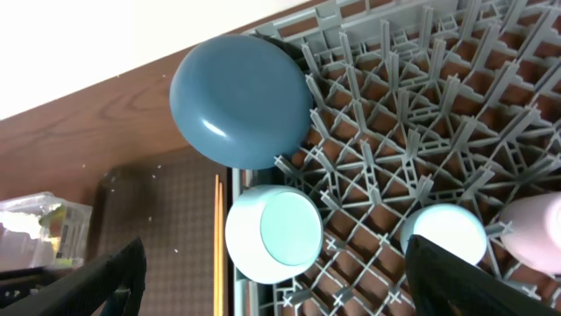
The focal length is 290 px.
Suppose someone pokes the pinkish cup so it slides left in the picture; does it go toward the centre or away from the centre of the frame?
Toward the centre
Should the gripper head left in the camera's view if it wants to get sideways closer to the pinkish cup?
No
Suppose a robot must pull the grey rack at pixel (x=433, y=78), not push it, so it lines up with the image centre. Which side of the grey rack at pixel (x=433, y=78) should the gripper hold, right or left?
Left
